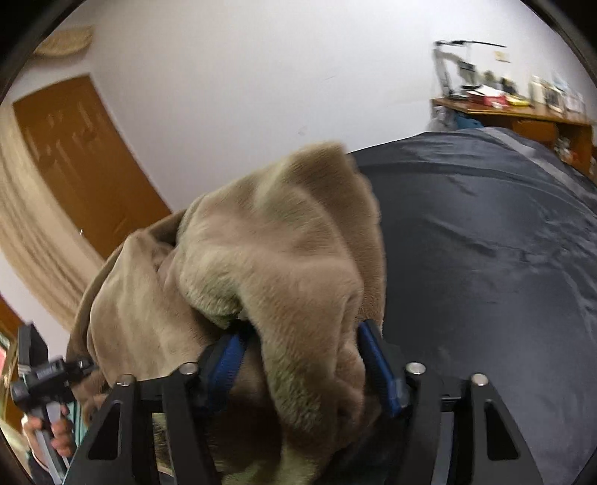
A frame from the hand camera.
distance camera to the spot at pixel column 225, row 83 = 97.8 centimeters
farther of the spot at pixel column 439, row 173 and the spot at pixel column 316, row 304 = The spot at pixel column 439, row 173
front-most of the spot at pixel column 423, row 259, the spot at pixel column 105, row 213 = The spot at pixel column 423, row 259
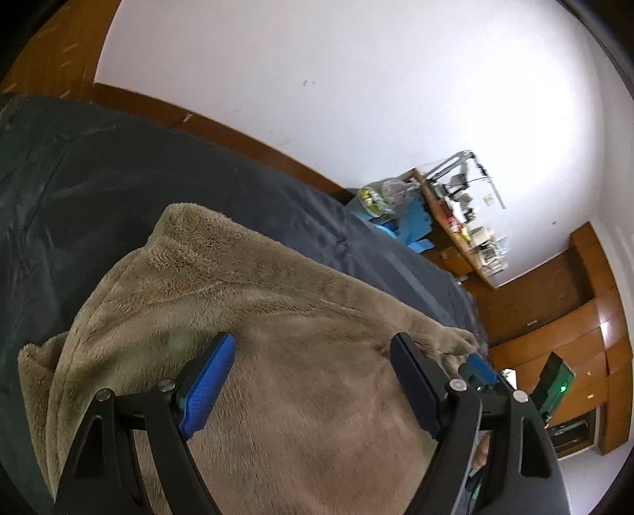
distance camera to the spot at pixel column 224, row 227 = 12.8 centimeters
farther of the spot at pixel column 418, row 203 and the spot at pixel column 487, row 243 = The spot at pixel column 487, row 243
front-most of the spot at pixel column 303, row 245, the spot at pixel column 494, row 268 = The spot at pixel column 303, row 245
